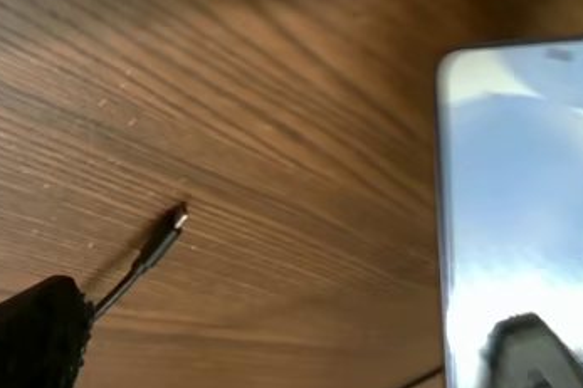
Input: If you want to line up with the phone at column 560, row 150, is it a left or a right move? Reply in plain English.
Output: Horizontally, the phone at column 560, row 150 is offset from the gripper to the right.
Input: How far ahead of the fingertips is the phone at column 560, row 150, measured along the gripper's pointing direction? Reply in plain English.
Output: For the fingertips to be even with the phone at column 560, row 150, the arm must advance 0.069 meters.
